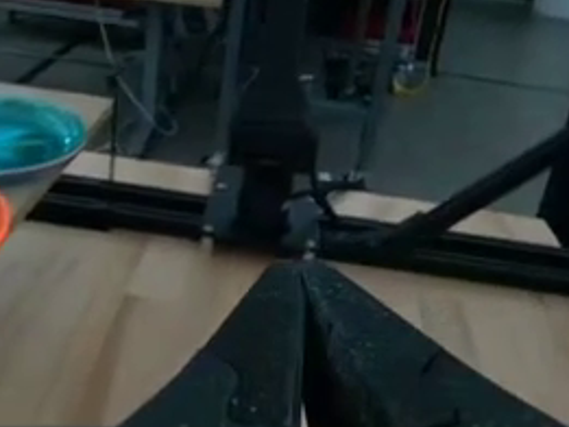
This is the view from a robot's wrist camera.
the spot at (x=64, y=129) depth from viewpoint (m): 0.560
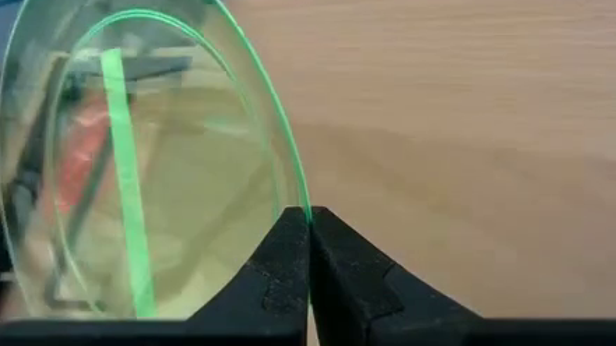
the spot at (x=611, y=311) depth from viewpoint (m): 0.133
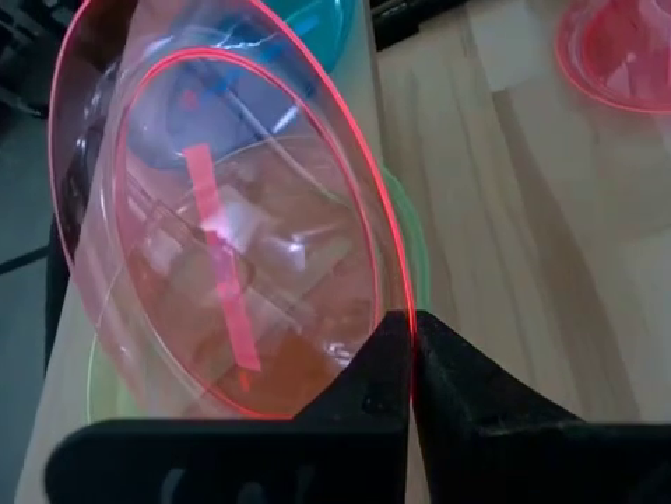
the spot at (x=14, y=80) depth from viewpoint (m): 3.575
